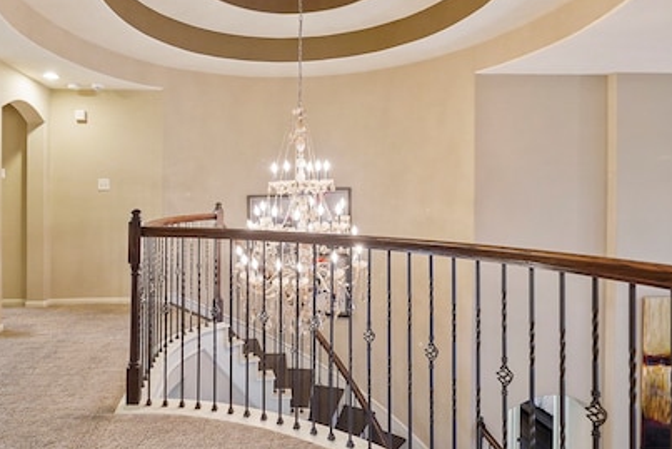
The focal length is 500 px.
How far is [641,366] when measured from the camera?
541 cm

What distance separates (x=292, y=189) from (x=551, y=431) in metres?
7.33

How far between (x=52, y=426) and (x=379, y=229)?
4200 mm

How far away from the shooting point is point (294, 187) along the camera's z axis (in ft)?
13.3

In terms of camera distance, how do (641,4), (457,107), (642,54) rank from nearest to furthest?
1. (641,4)
2. (642,54)
3. (457,107)

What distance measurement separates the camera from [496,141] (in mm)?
5287

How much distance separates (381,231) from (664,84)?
3238 mm

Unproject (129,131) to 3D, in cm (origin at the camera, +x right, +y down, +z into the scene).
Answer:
(-250, -113, 574)

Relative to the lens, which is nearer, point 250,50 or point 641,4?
point 641,4

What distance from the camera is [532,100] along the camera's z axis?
17.5 feet

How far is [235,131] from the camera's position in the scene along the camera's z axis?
239 inches

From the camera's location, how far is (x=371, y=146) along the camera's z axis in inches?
241

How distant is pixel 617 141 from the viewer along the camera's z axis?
5.33m

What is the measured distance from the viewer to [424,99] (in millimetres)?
5667

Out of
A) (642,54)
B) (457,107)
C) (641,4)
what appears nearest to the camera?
(641,4)

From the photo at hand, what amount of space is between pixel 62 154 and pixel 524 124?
5.20m

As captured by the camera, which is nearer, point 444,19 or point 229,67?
point 444,19

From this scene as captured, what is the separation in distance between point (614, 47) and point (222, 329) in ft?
14.3

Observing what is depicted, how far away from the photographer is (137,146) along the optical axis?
19.0ft

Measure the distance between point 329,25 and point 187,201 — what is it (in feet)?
8.65

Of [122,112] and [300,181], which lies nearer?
[300,181]

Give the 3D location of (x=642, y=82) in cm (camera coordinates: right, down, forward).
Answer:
(305, -145, 531)

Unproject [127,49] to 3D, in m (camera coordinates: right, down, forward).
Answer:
(-2.19, -1.84, 4.95)
